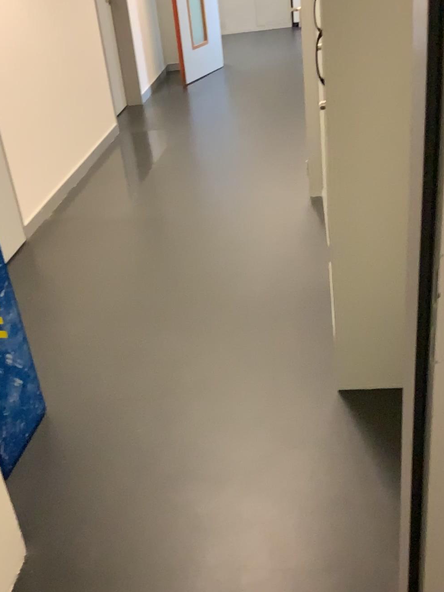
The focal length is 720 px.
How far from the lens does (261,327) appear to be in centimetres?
295

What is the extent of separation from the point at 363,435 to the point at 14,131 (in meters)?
2.78

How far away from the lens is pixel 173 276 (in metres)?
3.47

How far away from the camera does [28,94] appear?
4.31 m

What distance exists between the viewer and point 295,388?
8.32 feet

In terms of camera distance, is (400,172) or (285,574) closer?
(285,574)

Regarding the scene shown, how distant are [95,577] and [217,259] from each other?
2.01m

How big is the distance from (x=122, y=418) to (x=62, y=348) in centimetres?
63

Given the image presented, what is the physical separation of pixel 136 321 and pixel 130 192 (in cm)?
174

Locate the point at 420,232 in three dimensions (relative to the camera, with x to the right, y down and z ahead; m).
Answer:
(0.23, -0.07, 0.86)

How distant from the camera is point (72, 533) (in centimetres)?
198

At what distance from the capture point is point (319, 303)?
3.08 meters

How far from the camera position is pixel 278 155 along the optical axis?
199 inches

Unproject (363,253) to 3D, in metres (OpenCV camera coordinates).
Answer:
(0.44, -0.13, 2.25)

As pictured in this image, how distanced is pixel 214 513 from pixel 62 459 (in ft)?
1.90

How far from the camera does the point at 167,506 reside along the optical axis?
6.74ft

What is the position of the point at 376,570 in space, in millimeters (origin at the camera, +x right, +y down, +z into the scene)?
(382, 679, 1759)

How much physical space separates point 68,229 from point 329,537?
2.80 m

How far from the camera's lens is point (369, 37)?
1.97 m
